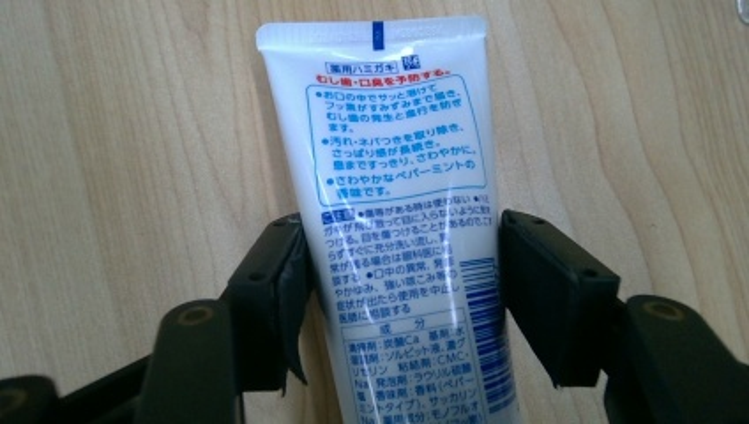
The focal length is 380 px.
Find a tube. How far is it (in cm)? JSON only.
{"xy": [401, 230], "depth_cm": 8.0}
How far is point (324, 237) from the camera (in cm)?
8.1
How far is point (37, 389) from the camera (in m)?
0.051
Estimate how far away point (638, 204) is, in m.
0.116
